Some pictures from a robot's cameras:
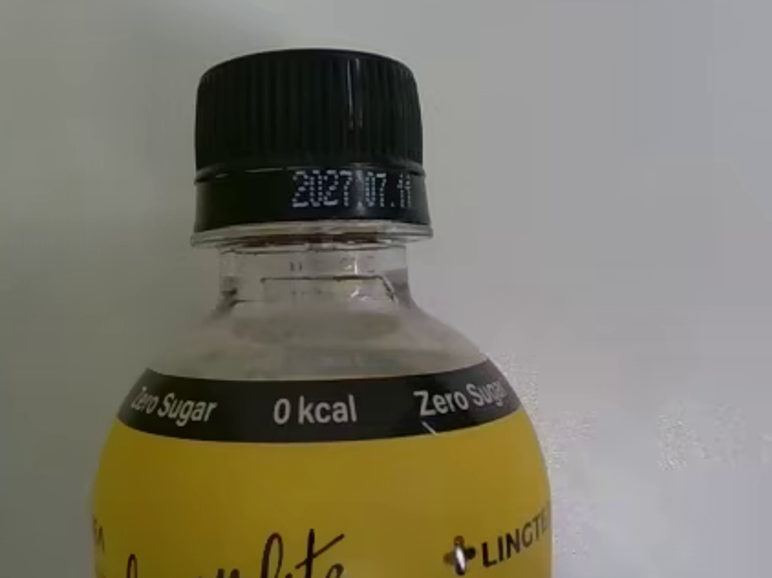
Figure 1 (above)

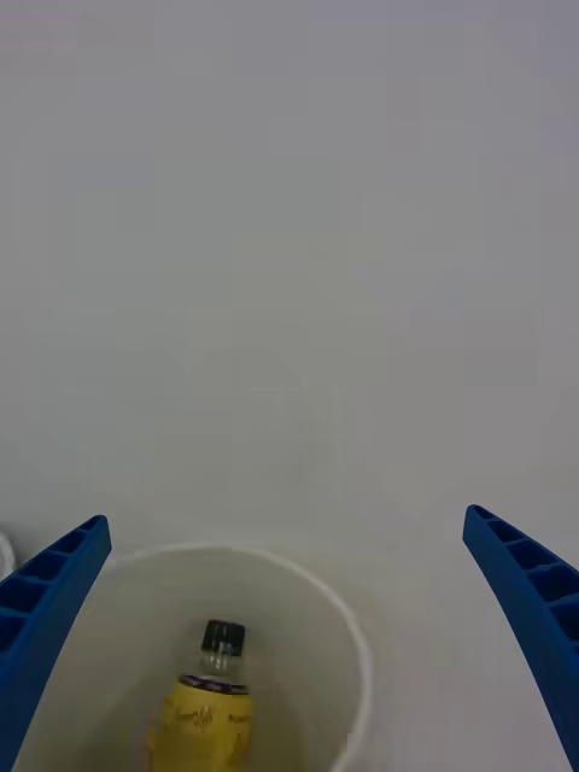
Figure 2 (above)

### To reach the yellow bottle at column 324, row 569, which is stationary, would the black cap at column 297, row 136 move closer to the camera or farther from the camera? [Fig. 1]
closer

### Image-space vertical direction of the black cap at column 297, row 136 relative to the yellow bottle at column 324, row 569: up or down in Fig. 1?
up

